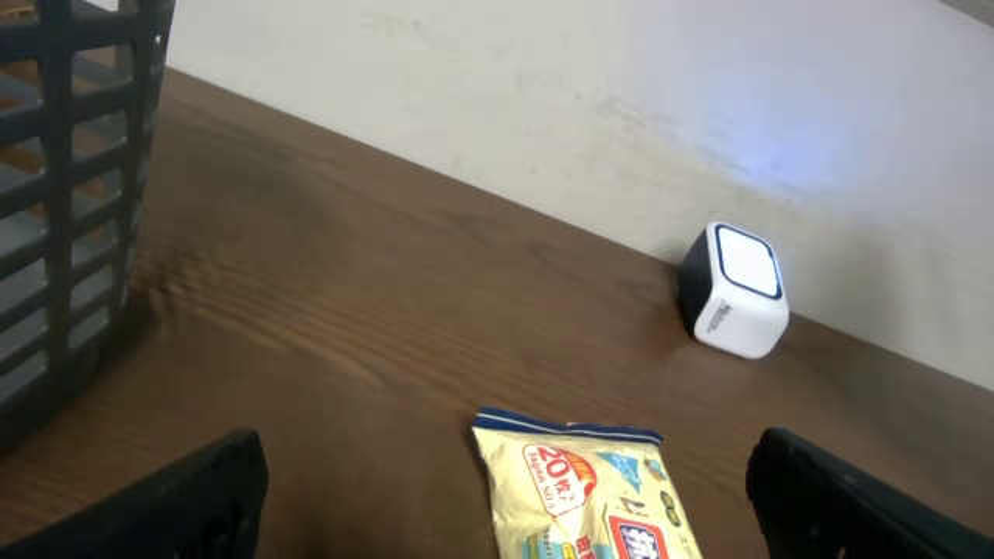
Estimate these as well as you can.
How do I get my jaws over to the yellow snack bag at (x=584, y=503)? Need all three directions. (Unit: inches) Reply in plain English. Estimate: 1.7 inches to the right, 5.5 inches down and 4.2 inches forward.
